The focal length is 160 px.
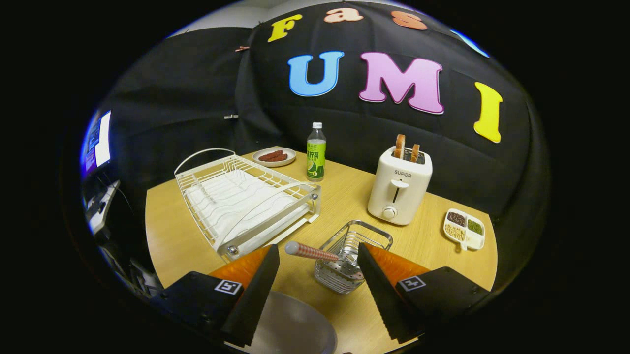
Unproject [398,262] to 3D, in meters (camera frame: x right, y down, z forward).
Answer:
(0.059, 0.067, 0.095)

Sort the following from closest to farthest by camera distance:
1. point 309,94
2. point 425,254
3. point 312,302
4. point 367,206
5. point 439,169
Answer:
1. point 312,302
2. point 425,254
3. point 367,206
4. point 439,169
5. point 309,94

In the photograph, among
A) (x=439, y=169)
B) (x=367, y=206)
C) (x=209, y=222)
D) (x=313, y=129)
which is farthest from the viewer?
(x=439, y=169)

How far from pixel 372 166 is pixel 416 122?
0.286 m

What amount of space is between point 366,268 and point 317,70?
0.820m

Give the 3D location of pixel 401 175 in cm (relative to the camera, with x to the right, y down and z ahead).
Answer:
(15.8, -1.9, 28.3)

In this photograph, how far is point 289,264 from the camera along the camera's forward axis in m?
0.239

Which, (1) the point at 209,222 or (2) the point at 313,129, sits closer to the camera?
(1) the point at 209,222

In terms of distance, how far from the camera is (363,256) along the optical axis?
4.87 inches

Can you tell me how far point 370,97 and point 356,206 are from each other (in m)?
0.488

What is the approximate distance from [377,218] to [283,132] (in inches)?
27.91

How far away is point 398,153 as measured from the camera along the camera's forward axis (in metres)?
0.335

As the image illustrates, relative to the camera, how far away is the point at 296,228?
32.0 centimetres

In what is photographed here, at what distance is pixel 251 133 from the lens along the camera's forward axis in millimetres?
950

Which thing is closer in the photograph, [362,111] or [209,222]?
[209,222]

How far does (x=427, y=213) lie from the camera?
379 millimetres

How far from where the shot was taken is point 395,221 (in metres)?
0.327

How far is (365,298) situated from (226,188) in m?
0.476

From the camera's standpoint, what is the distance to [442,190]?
540 millimetres

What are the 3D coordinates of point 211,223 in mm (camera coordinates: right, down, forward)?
(-239, 102, 288)

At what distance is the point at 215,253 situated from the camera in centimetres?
23.2

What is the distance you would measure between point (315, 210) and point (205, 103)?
0.995 m

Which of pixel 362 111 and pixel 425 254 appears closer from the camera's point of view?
pixel 425 254
